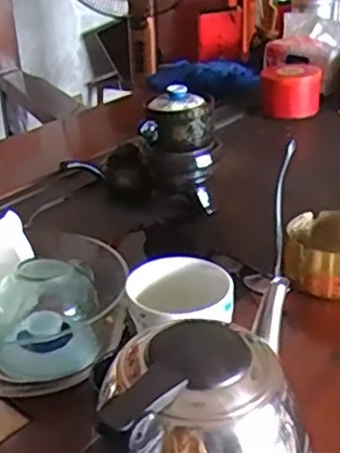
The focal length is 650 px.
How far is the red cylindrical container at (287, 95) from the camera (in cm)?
116.0
